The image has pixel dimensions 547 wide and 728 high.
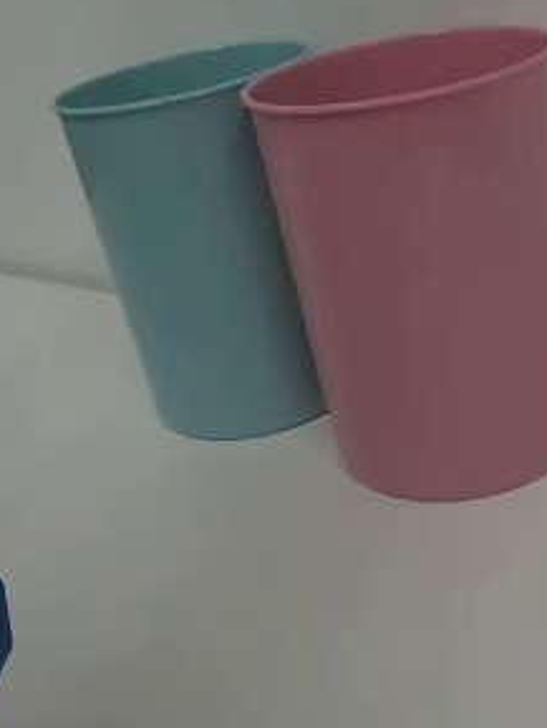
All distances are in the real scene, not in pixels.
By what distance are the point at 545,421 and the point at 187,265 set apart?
0.222 m

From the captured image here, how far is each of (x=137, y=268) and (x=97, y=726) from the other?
0.866ft

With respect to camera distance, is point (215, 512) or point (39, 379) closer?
point (215, 512)

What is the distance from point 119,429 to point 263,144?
26.5 centimetres

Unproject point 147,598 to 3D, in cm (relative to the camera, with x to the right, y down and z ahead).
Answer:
(-6.3, 11.8, 51.8)

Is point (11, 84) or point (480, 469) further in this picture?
point (11, 84)

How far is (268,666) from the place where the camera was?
17.89 inches

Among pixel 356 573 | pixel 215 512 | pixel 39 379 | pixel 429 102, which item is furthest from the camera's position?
pixel 39 379

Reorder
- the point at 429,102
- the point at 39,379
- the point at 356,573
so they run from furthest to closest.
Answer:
the point at 39,379, the point at 356,573, the point at 429,102

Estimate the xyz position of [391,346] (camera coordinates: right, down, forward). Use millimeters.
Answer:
(60, -9, 494)

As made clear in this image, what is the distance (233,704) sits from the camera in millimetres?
439

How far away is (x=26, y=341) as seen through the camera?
2.834 feet

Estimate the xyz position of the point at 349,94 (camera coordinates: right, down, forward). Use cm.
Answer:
(4.5, -15.9, 57.5)

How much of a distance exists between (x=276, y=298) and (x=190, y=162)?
0.328ft

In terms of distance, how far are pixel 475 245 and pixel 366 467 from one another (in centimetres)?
15.1

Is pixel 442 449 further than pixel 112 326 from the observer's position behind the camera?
No

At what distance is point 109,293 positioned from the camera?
0.932 m

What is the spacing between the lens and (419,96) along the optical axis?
42.3cm

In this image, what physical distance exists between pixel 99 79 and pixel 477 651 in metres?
0.473

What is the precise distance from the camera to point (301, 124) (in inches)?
17.93

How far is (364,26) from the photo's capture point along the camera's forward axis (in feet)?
1.983

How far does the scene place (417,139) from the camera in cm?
43.4

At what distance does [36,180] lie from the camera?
0.924 metres
